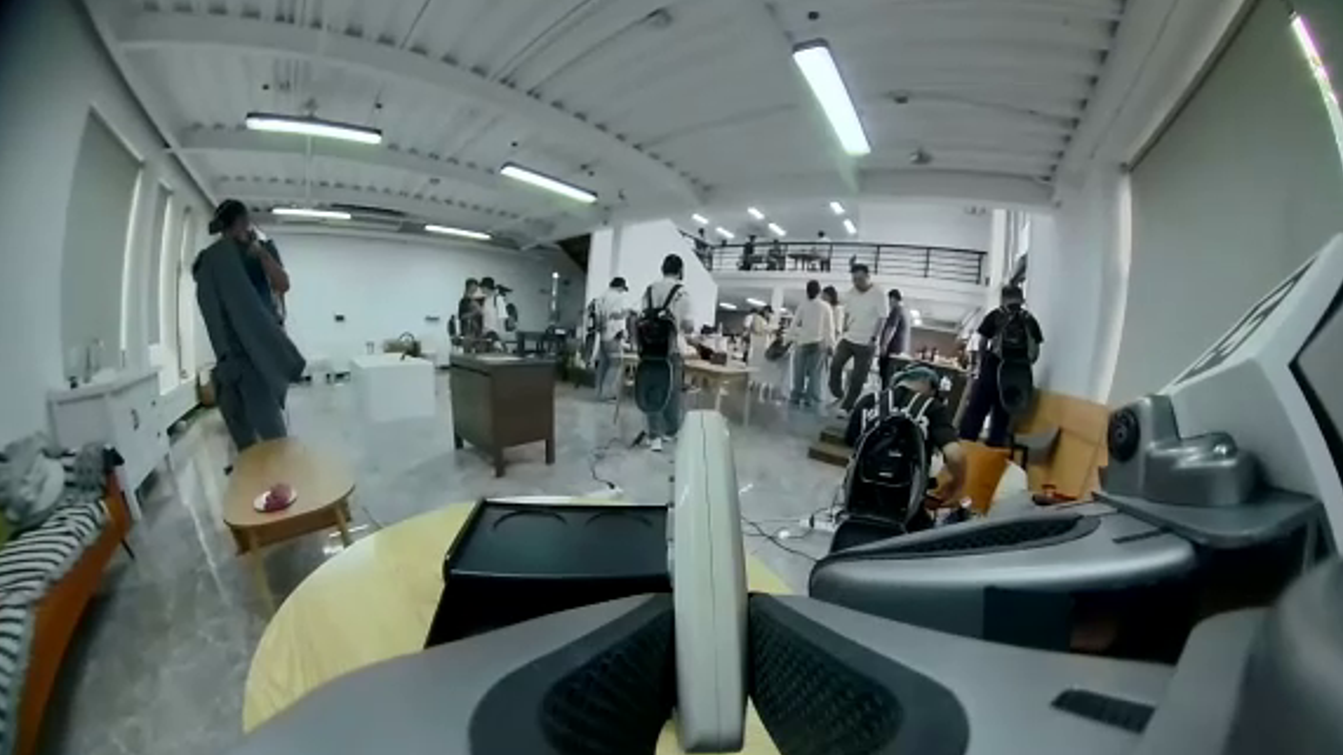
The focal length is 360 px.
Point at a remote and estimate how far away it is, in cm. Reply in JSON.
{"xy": [709, 577], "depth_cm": 10.2}
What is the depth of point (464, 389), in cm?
228.1
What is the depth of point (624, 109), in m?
2.387
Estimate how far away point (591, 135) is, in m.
2.659
